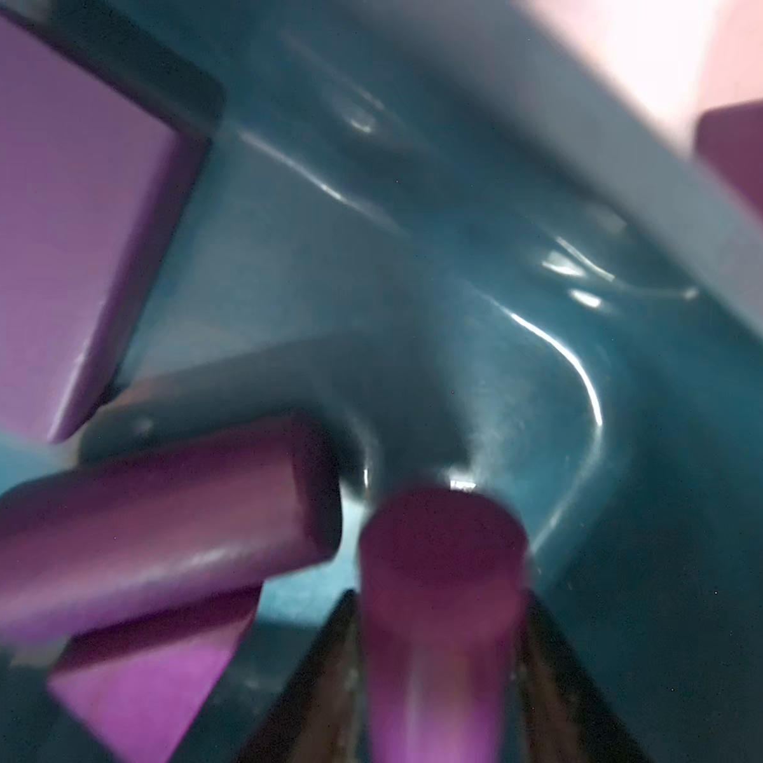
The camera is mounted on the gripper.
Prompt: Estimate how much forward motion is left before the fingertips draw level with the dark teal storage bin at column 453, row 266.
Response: 30 millimeters

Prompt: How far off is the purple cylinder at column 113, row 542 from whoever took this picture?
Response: 76 millimeters

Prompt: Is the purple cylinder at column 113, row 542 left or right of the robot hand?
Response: Left

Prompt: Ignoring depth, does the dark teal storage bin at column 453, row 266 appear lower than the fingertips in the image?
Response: No

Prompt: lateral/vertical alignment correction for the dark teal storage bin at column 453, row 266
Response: Right 4 millimeters, up 66 millimeters

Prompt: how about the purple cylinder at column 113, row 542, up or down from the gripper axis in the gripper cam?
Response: Up

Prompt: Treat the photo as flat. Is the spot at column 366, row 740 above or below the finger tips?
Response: Below

